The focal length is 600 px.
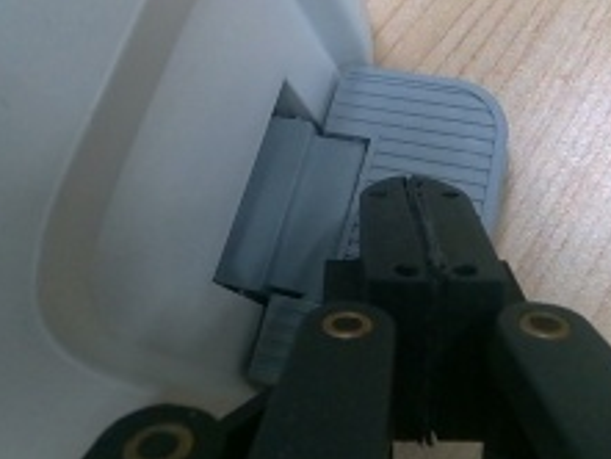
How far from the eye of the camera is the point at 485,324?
0.247ft

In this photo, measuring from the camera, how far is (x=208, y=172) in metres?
0.09

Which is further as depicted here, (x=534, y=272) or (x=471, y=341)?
(x=534, y=272)

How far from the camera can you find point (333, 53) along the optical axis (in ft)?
0.41

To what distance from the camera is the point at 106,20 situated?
63mm

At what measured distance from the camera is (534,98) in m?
0.13

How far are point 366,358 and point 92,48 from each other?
0.04 m

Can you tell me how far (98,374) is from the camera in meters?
0.07

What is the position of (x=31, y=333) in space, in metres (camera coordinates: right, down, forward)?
(-0.028, 0.011, 0.066)

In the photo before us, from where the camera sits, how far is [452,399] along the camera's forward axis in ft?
0.26

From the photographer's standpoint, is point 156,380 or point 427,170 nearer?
point 156,380

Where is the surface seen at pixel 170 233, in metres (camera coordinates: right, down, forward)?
(-0.019, 0.000, 0.087)

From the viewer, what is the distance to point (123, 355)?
7.6 centimetres

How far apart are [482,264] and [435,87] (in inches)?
2.21

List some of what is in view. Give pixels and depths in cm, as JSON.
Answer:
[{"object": "pedal", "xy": [421, 125], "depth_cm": 11.8}]

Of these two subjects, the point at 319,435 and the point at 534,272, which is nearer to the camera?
the point at 319,435

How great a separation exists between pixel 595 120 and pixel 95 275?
102mm

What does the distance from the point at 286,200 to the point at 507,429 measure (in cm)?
5.6
